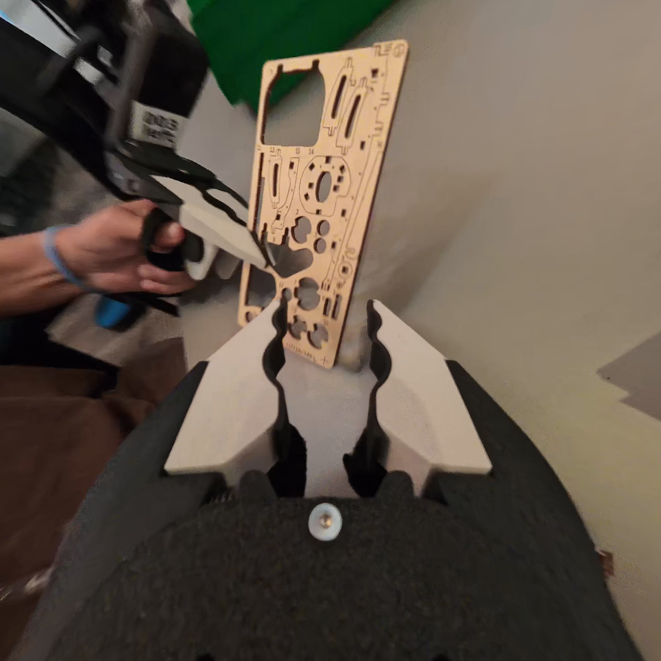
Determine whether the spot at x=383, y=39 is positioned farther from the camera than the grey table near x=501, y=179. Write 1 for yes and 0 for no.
1

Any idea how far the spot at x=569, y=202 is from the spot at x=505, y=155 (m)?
0.056 meters

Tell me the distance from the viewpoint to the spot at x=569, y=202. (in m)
0.164 meters

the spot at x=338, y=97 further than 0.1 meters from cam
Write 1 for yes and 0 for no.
1

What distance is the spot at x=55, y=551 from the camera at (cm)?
19.1 centimeters

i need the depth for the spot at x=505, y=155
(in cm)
19.1 centimeters

